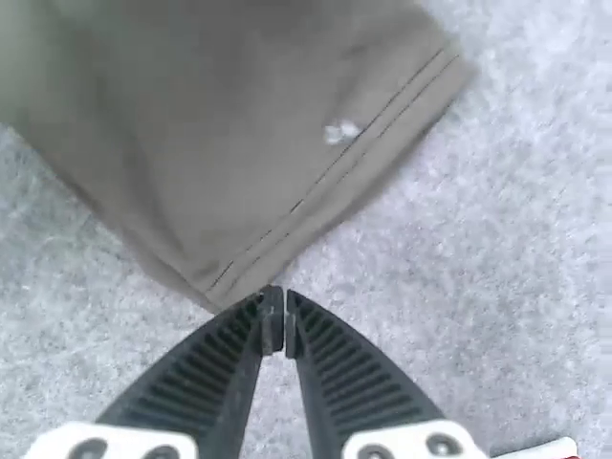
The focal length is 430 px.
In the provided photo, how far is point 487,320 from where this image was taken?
0.255 metres

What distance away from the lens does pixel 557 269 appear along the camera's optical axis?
252mm

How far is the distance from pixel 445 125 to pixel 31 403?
0.861ft

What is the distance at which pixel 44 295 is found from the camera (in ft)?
0.716

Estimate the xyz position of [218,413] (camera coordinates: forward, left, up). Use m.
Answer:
(0.084, 0.016, -0.036)

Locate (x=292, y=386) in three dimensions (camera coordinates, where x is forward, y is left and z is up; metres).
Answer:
(0.249, 0.005, -0.093)

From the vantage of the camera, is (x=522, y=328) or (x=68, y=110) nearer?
(x=68, y=110)

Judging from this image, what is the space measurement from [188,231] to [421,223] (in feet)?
0.401

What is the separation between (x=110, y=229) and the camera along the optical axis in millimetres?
214

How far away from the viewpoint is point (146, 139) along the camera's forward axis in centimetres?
20.6

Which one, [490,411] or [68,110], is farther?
[490,411]

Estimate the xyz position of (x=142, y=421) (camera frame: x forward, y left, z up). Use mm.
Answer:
(80, 29, -36)

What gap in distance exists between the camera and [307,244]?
23.0 cm

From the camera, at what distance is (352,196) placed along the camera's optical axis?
0.741 ft

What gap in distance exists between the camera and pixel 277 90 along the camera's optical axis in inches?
8.22

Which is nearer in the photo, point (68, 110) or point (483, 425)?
point (68, 110)

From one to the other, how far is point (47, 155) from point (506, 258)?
0.796 ft

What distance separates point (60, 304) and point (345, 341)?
0.175 meters

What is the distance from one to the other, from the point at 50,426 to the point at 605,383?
335 millimetres

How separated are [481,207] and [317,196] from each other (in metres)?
0.090

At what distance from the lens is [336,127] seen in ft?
0.710
